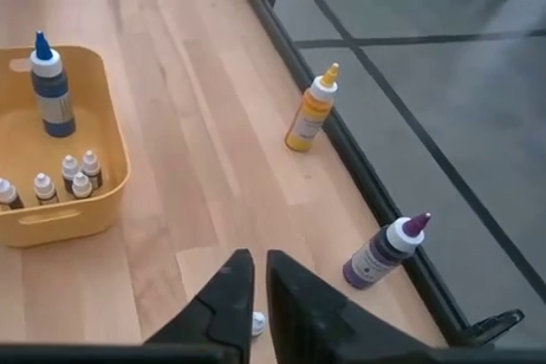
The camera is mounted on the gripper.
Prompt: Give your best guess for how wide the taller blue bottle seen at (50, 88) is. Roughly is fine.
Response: roughly 3cm

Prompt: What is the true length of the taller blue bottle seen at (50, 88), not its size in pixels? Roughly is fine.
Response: roughly 11cm

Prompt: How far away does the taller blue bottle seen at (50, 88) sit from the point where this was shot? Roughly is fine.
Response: roughly 38cm

